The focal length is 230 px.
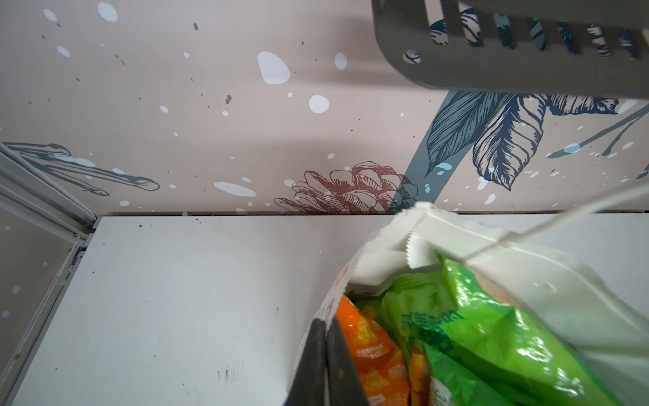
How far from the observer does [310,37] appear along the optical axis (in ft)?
0.695

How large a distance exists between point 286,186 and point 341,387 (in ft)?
1.091

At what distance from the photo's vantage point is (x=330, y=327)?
3.37 inches

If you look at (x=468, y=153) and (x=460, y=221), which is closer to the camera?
(x=460, y=221)

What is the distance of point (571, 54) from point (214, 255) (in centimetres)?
41.1

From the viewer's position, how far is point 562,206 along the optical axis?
493 millimetres

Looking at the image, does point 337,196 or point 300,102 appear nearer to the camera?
point 300,102

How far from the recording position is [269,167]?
1.129ft

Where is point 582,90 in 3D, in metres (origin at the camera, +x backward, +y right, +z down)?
(-0.087, 0.100, -0.039)

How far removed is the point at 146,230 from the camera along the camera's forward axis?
37.6 cm

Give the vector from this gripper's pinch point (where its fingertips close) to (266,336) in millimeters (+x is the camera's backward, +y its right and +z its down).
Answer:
(-221, -79, 128)

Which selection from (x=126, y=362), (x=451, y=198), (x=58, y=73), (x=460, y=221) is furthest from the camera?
(x=451, y=198)

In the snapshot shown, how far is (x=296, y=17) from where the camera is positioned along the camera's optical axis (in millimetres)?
199

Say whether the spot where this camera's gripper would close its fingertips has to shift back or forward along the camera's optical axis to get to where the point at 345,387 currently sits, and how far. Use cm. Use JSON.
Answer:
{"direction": "back", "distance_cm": 3.3}

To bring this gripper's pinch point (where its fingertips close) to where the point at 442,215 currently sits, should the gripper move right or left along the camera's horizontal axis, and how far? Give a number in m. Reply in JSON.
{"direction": "right", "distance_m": 0.067}

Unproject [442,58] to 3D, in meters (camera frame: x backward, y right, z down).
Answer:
(-0.082, 0.043, -0.047)

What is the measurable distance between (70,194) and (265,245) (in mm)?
309

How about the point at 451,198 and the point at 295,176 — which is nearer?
the point at 295,176

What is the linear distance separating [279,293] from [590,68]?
35.8cm

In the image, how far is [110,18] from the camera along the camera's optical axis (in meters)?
0.188

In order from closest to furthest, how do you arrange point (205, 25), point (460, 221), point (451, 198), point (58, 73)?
point (460, 221), point (205, 25), point (58, 73), point (451, 198)

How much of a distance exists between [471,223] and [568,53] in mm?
78

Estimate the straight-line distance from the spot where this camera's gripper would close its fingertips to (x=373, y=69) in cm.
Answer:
23.5

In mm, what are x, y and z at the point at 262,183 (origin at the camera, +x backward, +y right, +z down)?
(-370, -98, -23)

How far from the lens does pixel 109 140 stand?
0.283m

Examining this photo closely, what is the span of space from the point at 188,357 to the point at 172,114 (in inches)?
11.25

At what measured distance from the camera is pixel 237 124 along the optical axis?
280 mm
